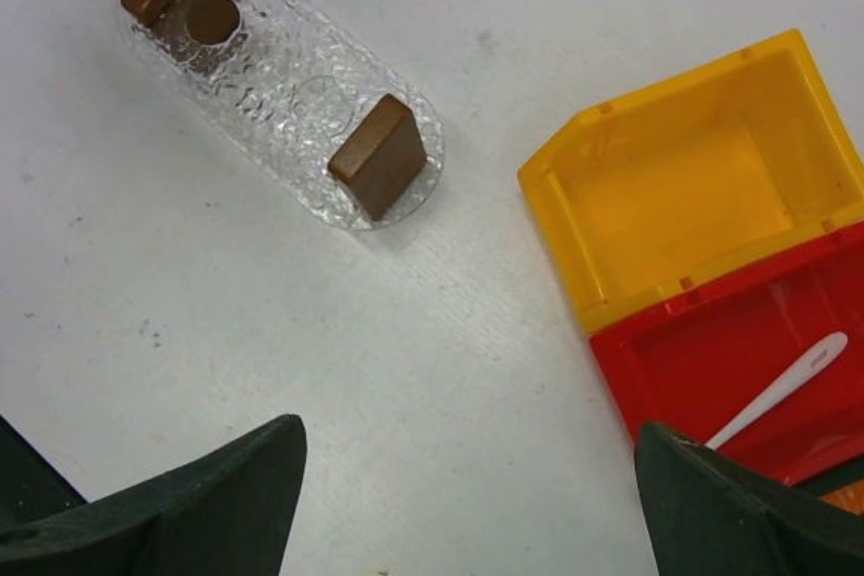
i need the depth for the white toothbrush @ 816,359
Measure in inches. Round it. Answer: 15 inches
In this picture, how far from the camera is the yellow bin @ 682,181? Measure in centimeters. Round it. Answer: 42 centimeters
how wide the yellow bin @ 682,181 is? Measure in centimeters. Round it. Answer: 12 centimeters
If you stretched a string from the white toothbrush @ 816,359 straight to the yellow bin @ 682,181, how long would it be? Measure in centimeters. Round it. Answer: 15 centimeters
